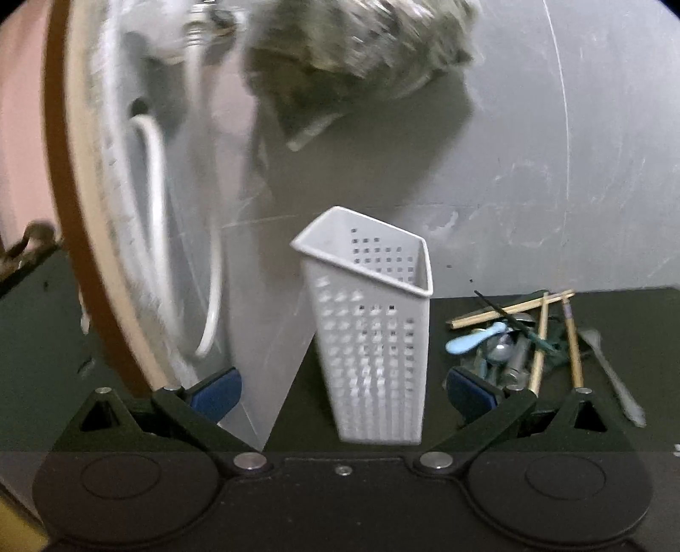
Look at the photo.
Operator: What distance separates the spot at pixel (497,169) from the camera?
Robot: 36.6 centimeters
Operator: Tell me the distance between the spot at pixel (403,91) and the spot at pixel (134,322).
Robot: 47.4 centimeters
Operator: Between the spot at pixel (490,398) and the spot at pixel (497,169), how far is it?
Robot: 36.8 centimeters
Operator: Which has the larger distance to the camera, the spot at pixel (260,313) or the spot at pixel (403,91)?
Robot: the spot at pixel (260,313)
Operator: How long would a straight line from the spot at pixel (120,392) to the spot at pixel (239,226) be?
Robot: 62.3 centimeters
